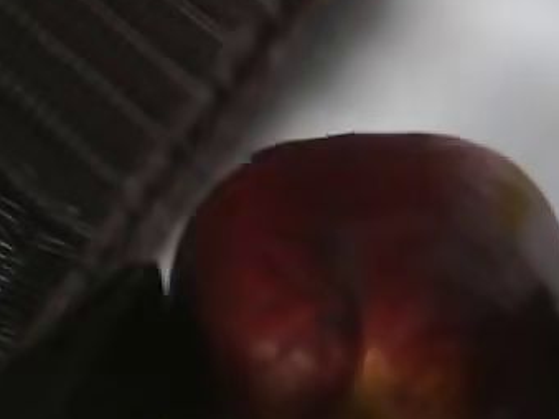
Work out how far pixel <444, 38> is from the camera's viewpoint. Round it.

0.29m

Find the distance between pixel <231, 266> and the camera. Round it.

0.10m

If I'm looking through this camera, how far away is pixel <56, 210>? Round it.

0.33m

Tell me how far into the scene pixel <221, 28> sits, measured from the camera. Round it.

0.30m

Pixel <544, 14> and pixel <381, 177>: which of them is farther from the lens?

pixel <544, 14>

